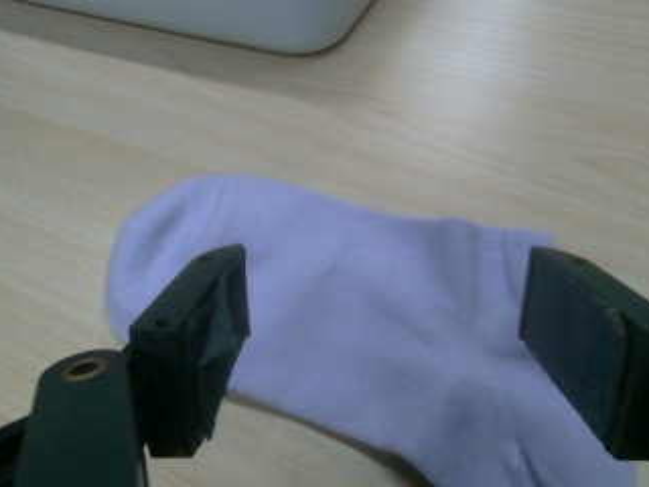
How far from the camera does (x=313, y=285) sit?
16.4cm

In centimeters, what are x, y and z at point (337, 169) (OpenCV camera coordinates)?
(0.6, -3.3, 19.5)

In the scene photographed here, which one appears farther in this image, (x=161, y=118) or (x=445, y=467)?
(x=161, y=118)

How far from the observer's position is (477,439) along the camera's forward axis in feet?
0.42

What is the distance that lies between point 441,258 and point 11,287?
0.551 ft

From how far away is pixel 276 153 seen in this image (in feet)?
0.67

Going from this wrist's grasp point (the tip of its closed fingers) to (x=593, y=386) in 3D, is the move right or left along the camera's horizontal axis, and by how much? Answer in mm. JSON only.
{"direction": "right", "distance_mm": 33}

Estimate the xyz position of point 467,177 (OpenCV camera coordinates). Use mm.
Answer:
(61, -28, 186)

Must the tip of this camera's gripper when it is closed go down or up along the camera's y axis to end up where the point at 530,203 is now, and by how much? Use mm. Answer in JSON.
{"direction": "up", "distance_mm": 23}

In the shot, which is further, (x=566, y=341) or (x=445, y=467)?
(x=445, y=467)

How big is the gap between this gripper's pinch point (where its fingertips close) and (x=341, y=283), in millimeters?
53

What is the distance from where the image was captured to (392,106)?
21.4 cm

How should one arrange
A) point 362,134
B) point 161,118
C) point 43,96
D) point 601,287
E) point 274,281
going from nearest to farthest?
point 601,287, point 274,281, point 362,134, point 161,118, point 43,96

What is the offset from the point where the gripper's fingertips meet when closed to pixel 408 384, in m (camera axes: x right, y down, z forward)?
(0.013, 0.038, 0.028)

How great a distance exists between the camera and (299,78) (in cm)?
23.3

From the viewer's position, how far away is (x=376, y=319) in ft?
0.50

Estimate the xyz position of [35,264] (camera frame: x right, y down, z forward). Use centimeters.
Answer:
(-11.7, 0.9, 18.3)

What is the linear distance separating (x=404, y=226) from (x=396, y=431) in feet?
0.25

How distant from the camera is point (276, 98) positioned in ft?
0.74

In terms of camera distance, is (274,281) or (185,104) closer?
(274,281)

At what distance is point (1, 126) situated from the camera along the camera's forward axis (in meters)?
0.23

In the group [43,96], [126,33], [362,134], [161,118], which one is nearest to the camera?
[362,134]

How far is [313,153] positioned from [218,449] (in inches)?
4.98

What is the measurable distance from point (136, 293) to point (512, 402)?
0.14 metres

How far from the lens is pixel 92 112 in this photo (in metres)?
0.23

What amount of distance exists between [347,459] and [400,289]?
2.34 inches

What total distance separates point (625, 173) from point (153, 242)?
19.8 centimetres
